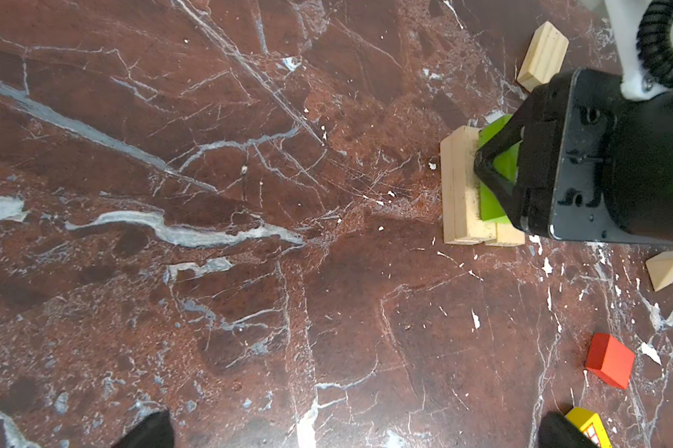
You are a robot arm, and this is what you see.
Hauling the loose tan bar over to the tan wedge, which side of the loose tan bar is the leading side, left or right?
right

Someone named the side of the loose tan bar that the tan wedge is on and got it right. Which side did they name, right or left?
right

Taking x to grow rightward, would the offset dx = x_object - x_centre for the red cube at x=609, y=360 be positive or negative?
positive

